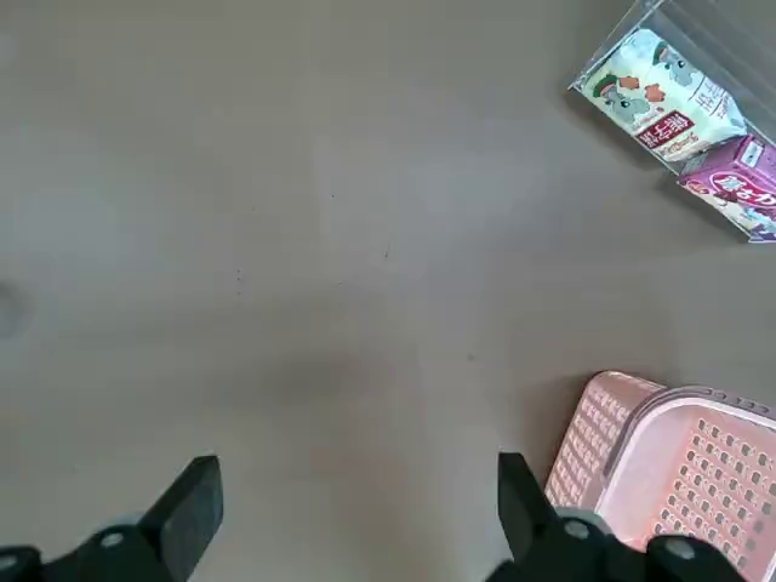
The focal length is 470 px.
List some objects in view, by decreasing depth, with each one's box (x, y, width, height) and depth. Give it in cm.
- pink plastic basket: [546, 372, 230, 210], 63.4 cm
- purple snack box: [679, 136, 97, 106], 48.9 cm
- white snack bag: [582, 29, 165, 133], 48.1 cm
- clear plastic container: [569, 0, 207, 143], 47.3 cm

